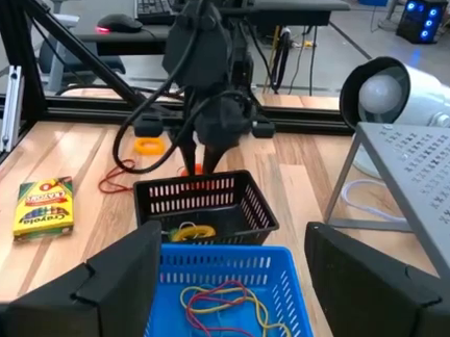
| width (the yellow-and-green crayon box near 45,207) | 7.3cm |
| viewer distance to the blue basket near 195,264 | 35.6cm |
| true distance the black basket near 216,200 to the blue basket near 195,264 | 12.4cm |
